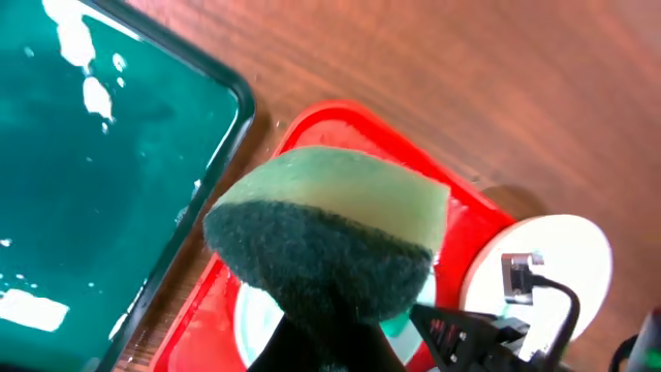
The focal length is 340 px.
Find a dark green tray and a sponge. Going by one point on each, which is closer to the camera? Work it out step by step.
Dark green tray: pixel (104, 169), depth ≈ 23.8 cm
Sponge: pixel (324, 227), depth ≈ 7.1 cm
Comparison: 7.1 < 23.8
Closer: sponge
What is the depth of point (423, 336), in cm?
31.5
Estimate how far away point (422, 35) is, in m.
0.30
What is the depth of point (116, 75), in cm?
23.1
